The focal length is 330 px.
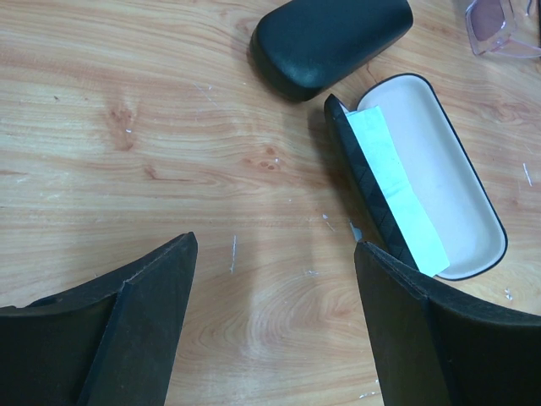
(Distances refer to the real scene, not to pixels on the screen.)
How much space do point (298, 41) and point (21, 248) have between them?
19.3 centimetres

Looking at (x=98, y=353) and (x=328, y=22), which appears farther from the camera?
(x=328, y=22)

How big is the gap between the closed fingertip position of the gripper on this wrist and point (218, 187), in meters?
0.07

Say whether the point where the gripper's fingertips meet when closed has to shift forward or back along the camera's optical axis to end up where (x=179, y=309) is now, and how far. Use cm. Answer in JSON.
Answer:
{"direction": "back", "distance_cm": 2.1}

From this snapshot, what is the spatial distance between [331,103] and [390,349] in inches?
5.78

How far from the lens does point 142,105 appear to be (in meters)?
0.19

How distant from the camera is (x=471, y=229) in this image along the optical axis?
24.9 cm

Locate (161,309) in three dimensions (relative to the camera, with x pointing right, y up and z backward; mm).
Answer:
(-38, -34, -109)

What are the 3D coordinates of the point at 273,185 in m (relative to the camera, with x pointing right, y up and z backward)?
(-0.001, 0.013, -0.218)

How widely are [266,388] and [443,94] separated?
0.30 metres

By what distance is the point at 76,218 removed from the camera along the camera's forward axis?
0.542ft

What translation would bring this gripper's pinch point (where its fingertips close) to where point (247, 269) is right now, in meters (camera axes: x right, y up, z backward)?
(-0.016, -0.019, -0.049)

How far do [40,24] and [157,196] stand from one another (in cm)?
11.2

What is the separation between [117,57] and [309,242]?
0.16 metres

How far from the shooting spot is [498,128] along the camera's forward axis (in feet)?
1.15

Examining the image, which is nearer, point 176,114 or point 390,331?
point 390,331

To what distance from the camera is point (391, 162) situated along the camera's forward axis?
0.25 metres

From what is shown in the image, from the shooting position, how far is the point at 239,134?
0.705 feet

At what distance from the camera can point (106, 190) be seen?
0.17 metres

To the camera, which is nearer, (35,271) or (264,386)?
(35,271)

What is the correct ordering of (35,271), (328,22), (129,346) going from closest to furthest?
(129,346) < (35,271) < (328,22)

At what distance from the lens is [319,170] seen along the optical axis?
9.32 inches

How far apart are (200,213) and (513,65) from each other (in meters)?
0.42

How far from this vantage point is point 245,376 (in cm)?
18.5

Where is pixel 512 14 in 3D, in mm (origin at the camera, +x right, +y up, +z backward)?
(237, 191, -327)

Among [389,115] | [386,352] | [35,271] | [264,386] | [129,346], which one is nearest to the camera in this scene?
[129,346]

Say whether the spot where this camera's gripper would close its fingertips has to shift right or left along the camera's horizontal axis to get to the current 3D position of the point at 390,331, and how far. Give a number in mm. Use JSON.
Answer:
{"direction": "right", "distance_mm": 37}
